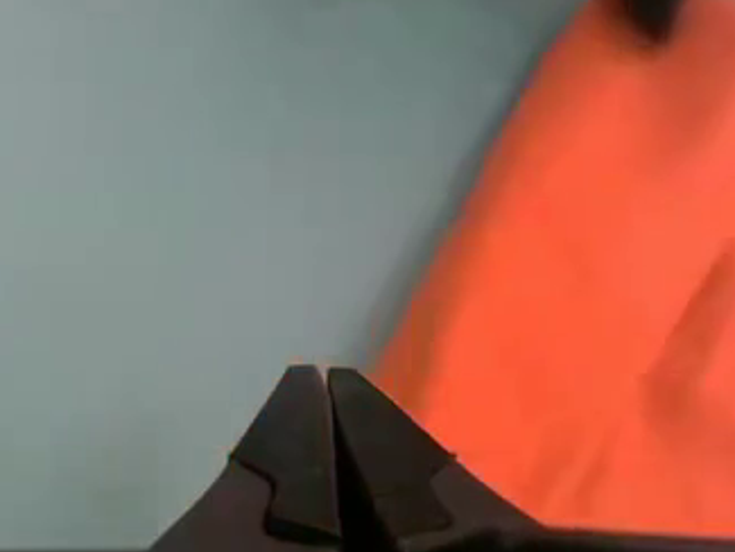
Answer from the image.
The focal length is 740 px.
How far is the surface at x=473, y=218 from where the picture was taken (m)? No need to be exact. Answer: Depth: 0.24 meters.
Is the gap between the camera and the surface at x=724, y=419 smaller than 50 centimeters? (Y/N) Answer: Y
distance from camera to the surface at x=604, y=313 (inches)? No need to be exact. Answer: Its depth is about 10 inches.
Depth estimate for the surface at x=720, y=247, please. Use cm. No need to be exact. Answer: Around 26 centimeters.
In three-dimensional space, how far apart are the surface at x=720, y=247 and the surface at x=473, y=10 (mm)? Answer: The distance is about 115 millimeters.
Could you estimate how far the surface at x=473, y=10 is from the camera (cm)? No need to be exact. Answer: Estimated at 27 centimeters.
